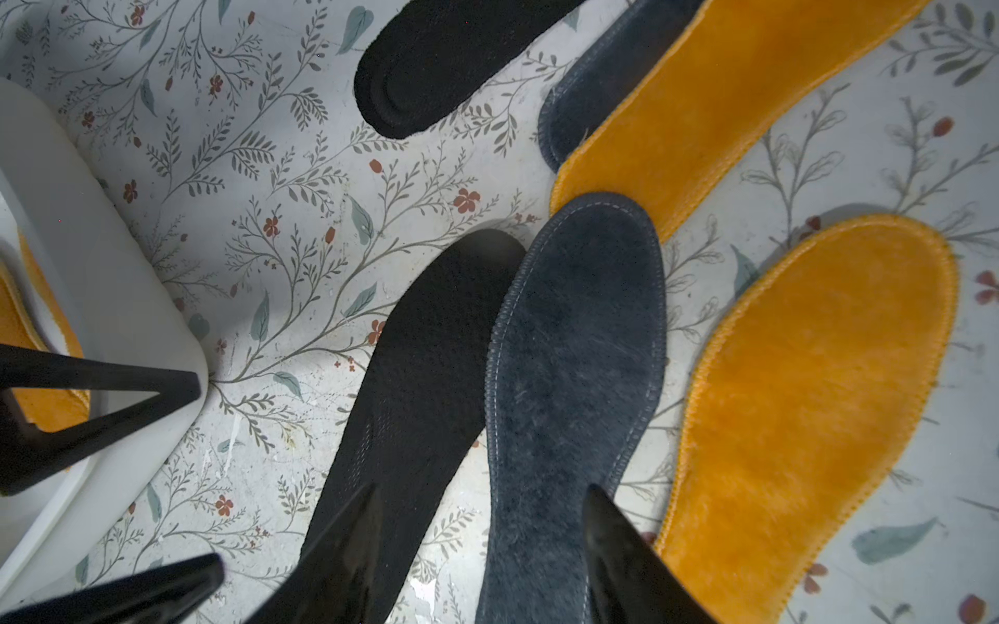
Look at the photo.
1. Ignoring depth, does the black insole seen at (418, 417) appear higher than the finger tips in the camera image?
yes
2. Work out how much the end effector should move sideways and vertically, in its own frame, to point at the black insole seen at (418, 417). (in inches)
1.5 inches to the left, 2.1 inches down
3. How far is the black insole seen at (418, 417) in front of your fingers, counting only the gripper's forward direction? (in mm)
90 millimeters
